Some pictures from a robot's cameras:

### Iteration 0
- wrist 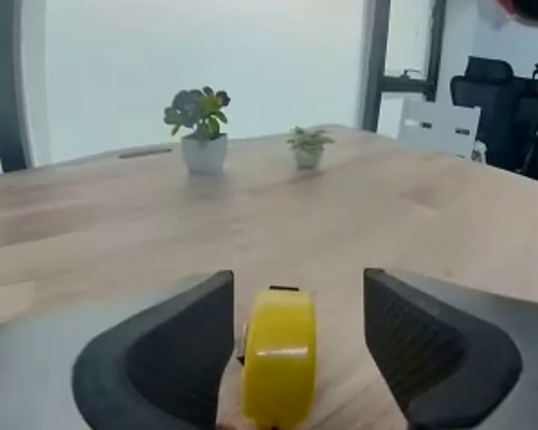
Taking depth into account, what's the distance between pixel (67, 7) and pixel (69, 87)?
24.8 cm
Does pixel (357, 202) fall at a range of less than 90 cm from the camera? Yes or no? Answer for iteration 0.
Yes
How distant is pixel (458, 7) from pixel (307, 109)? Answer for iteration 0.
161.6 cm

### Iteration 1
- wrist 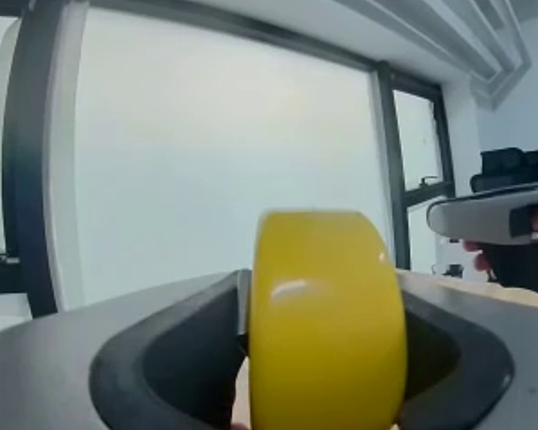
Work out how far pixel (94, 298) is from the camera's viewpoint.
80.5 cm
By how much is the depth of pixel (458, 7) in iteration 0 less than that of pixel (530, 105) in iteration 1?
43.9 cm
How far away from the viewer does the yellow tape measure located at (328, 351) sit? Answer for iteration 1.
8.0 cm
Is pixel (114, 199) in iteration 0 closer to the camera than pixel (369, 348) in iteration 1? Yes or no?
No
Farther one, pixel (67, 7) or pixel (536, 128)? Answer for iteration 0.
Pixel (536, 128)
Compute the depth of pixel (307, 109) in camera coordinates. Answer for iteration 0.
127.4 cm
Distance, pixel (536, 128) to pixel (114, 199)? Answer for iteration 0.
228.8 cm
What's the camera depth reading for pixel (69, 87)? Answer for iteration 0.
69.7 cm
